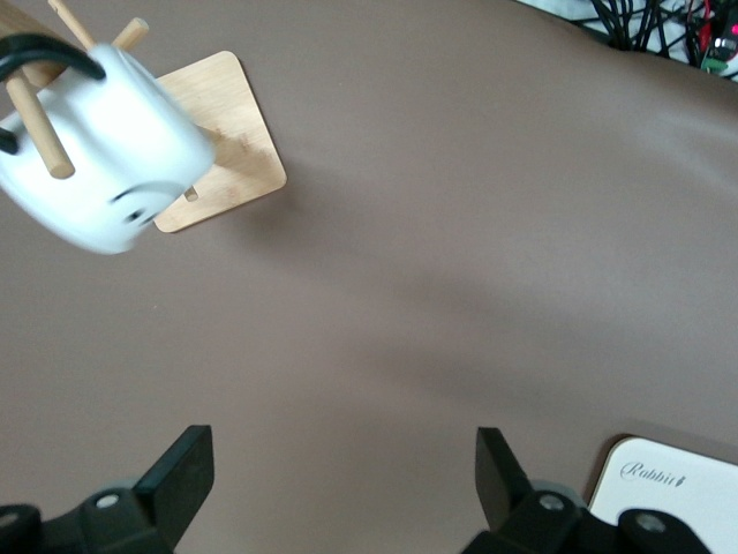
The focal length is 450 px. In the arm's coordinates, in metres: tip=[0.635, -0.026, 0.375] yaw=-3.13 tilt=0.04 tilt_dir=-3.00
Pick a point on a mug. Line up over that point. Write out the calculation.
Mug: at (98, 162)
Going straight down, the gripper lands at: (351, 307)
Gap right in the picture: about -0.129 m
Gap up in the picture: about 0.121 m
Picture right, in the arm's axes = (cos(yaw), sin(yaw)) = (cos(-3.13), sin(-3.13)) = (-1.000, -0.012)
Picture up, in the arm's axes = (-sin(yaw), cos(yaw)) = (0.012, -1.000)
Move = gap right * picture right + gap up * picture up = -0.129 * (-1.000, -0.012) + 0.121 * (0.012, -1.000) = (0.130, -0.119) m
Goal = tip + move = (0.635, -0.026) + (0.130, -0.119) = (0.765, -0.145) m
Distance to move = sqrt(0.130^2 + (-0.119)^2) = 0.176 m
Lined up before the move (within 0.02 m)? 0.176 >= 0.02, so no
